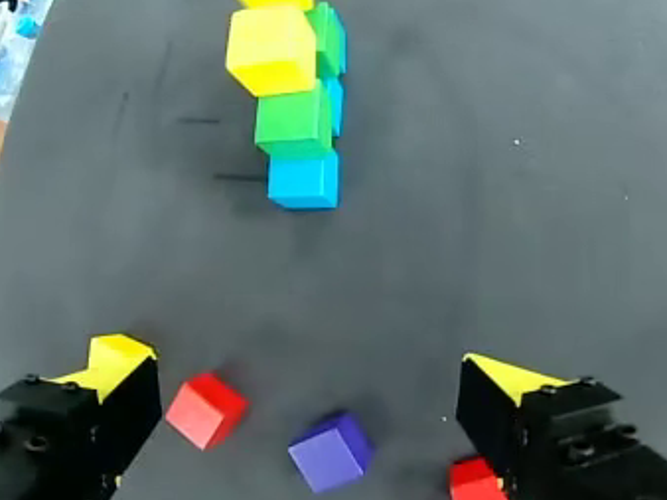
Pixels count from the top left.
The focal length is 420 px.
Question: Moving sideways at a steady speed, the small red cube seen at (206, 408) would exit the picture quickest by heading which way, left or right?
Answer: left

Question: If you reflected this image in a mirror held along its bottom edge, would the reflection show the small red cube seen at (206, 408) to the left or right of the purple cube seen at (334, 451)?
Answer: left

